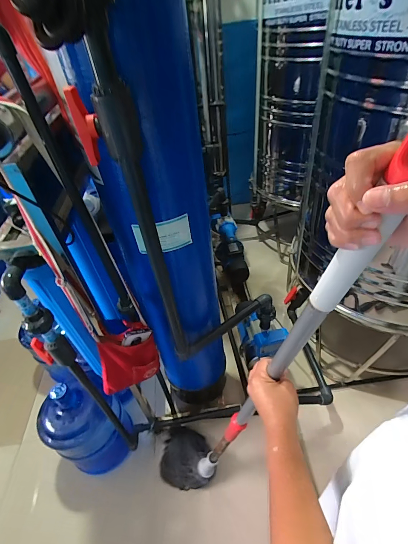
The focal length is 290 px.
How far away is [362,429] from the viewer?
115.1 centimetres

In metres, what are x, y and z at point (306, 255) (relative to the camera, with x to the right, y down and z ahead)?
(0.403, -0.067, 1.153)

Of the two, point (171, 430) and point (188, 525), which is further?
point (171, 430)

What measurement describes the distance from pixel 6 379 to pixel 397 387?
1.958m

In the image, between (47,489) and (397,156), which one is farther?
(47,489)

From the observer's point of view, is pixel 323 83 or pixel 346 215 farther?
pixel 323 83

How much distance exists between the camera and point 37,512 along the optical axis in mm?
1473

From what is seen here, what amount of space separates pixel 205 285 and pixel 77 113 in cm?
66.2

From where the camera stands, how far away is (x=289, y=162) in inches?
60.53

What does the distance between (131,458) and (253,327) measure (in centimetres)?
70.5

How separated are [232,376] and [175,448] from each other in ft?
1.275

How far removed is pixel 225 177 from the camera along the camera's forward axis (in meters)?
1.904

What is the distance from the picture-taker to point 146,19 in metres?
0.466

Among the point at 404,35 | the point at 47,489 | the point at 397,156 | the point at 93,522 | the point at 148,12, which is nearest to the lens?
the point at 397,156

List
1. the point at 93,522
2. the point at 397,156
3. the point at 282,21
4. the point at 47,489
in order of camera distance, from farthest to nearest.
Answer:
the point at 47,489 → the point at 282,21 → the point at 93,522 → the point at 397,156

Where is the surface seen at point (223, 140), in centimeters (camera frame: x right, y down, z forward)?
(12.5, -84.9, 187.9)

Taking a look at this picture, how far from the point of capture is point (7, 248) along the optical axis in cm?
56.5

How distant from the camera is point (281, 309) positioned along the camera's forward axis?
1.781 m

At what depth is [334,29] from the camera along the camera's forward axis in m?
0.720

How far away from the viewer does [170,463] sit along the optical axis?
1084 millimetres

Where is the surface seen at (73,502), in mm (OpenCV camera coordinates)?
(-454, 802, 1014)

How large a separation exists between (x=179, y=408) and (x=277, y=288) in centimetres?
88.6

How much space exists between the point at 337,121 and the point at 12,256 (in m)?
0.942
